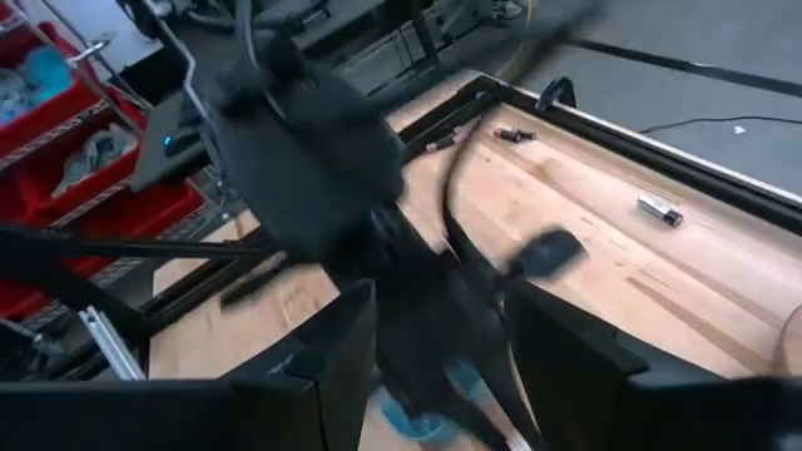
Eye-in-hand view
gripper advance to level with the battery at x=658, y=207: 33 cm
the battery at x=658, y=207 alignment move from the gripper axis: right by 27 cm, down by 8 cm
